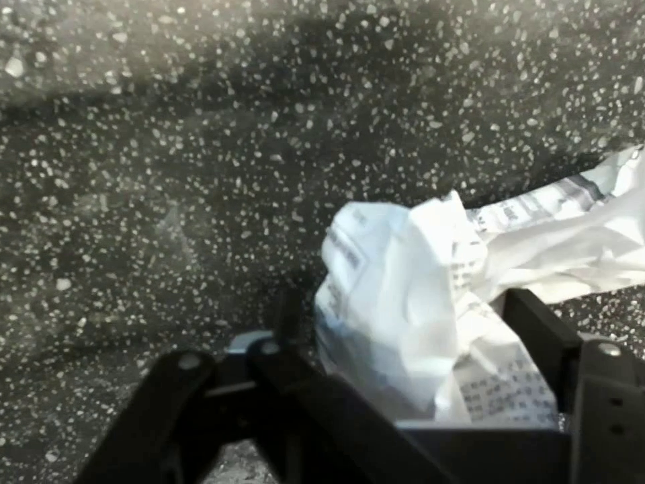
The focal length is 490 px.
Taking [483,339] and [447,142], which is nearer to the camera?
[483,339]

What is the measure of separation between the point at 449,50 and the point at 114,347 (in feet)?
0.515

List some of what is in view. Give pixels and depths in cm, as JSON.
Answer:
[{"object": "white crumpled paper", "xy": [392, 269], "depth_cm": 13.3}]

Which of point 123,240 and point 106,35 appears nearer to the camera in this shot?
point 106,35

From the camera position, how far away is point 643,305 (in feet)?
0.649

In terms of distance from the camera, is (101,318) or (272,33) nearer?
(272,33)

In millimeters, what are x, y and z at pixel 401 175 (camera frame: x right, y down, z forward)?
(27, -23, 167)

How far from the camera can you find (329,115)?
0.158 metres

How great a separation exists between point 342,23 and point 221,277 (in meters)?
0.093

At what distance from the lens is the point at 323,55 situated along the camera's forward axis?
151 millimetres

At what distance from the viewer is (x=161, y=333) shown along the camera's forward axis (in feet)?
0.601

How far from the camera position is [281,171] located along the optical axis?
16.3cm

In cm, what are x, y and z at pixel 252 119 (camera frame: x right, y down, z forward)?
(-2.2, -3.9, 15.6)

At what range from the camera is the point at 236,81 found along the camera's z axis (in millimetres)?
152

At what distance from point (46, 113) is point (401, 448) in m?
0.142

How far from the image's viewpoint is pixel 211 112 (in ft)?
0.508

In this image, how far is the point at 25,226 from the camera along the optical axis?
164 mm
